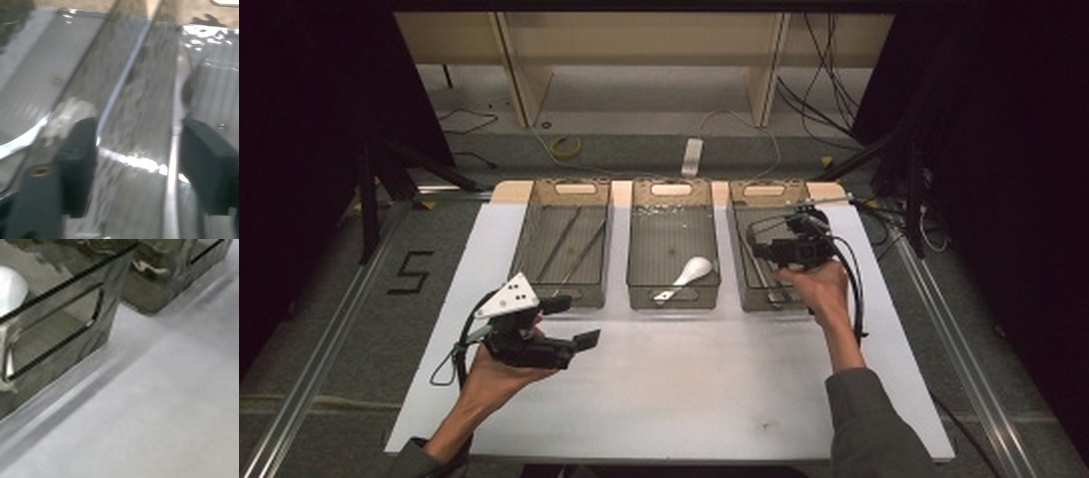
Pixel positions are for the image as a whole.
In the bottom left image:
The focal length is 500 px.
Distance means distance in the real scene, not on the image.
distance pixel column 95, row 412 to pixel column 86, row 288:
7.4 cm
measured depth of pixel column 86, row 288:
27.6 cm
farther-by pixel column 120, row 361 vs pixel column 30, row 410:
5.4 cm
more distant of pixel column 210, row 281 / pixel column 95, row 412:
pixel column 210, row 281
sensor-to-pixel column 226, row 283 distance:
45.4 cm
